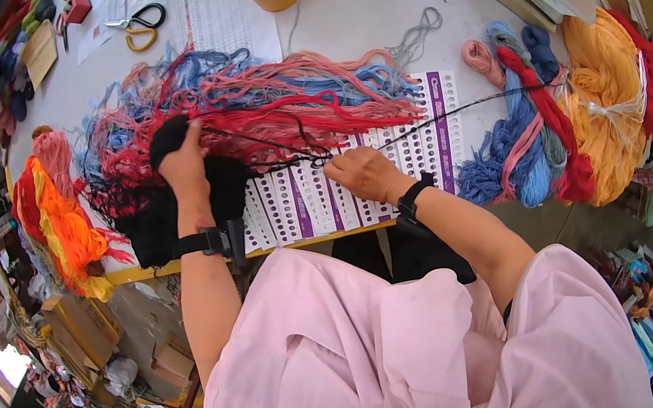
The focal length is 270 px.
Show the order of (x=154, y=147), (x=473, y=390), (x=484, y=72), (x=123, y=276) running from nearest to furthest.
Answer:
1. (x=473, y=390)
2. (x=154, y=147)
3. (x=484, y=72)
4. (x=123, y=276)

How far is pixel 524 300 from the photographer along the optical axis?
152 millimetres

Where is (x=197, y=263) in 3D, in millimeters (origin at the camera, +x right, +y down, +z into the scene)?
(-159, 70, 291)

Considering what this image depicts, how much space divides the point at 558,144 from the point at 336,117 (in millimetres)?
454

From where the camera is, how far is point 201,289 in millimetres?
283

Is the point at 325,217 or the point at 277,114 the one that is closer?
the point at 277,114

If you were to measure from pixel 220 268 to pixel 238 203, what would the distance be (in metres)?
0.183

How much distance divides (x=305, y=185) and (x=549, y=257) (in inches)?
15.79

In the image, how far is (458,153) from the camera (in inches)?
17.86

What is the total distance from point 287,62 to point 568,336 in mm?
501

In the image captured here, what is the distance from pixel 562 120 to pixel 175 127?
0.677 meters

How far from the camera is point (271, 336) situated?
0.914 ft

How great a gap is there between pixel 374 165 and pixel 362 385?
1.065 feet

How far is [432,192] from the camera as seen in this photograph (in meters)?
0.364

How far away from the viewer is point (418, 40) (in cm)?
38.3

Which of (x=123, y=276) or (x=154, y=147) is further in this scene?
(x=123, y=276)

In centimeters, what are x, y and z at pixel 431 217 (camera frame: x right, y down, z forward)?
(14.9, 1.8, 35.6)

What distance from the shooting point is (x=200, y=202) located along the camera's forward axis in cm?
32.1

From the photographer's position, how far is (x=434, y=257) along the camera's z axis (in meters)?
0.474

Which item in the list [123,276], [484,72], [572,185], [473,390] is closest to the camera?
[473,390]

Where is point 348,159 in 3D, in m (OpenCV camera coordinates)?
(0.036, -0.075, 0.434)

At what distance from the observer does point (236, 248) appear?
36.4 cm
